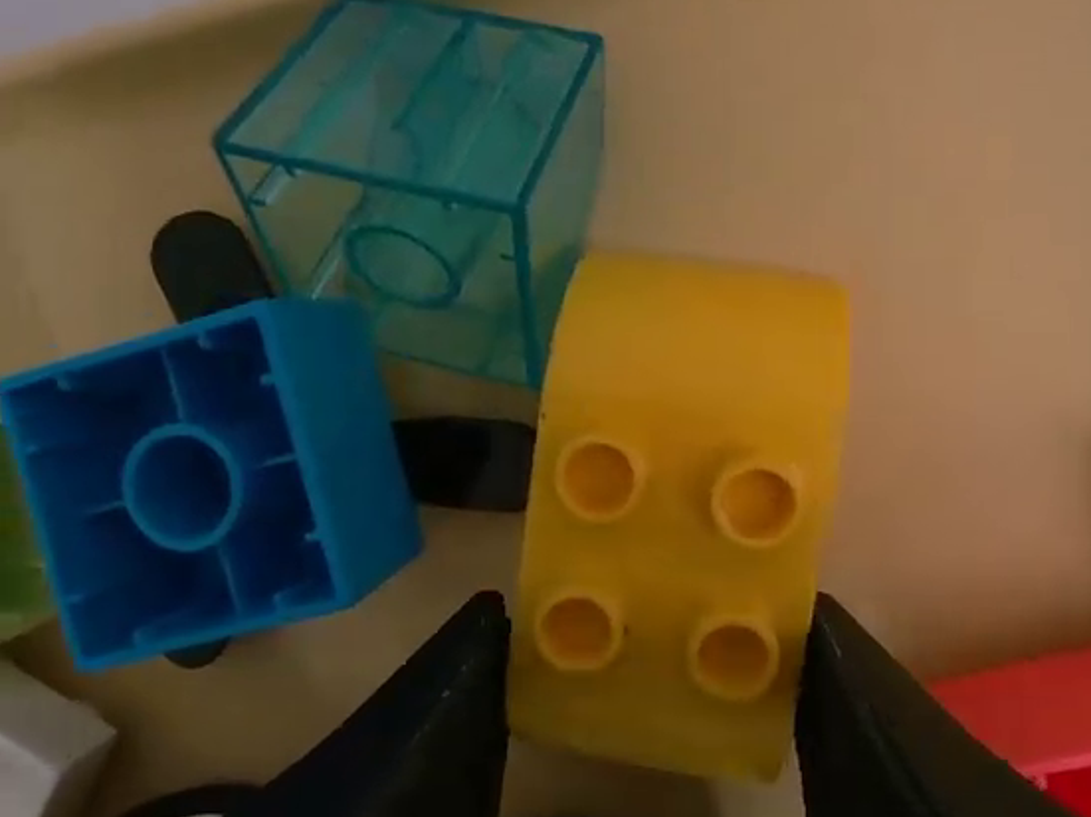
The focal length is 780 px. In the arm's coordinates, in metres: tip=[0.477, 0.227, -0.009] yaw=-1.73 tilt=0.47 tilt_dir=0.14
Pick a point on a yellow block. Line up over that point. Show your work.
Yellow block: at (688, 351)
Spot straight below the gripper: (648, 635)
Gap right in the picture: about 0.005 m
Gap up in the picture: about 0.035 m
Picture right, in the arm's axes = (cos(yaw), sin(yaw)) = (cos(-1.73), sin(-1.73)) = (-0.159, -0.987)
Picture up, in the arm's axes = (-sin(yaw), cos(yaw)) = (0.987, -0.159)
Move = gap right * picture right + gap up * picture up = 0.005 * (-0.159, -0.987) + 0.035 * (0.987, -0.159) = (0.034, -0.011) m
Target = tip + move = (0.477, 0.227) + (0.034, -0.011) = (0.511, 0.216) m
Length of the move = sqrt(0.034^2 + (-0.011)^2) = 0.036 m
Lined up before moving (within 0.02 m)? 0.036 >= 0.02, so no
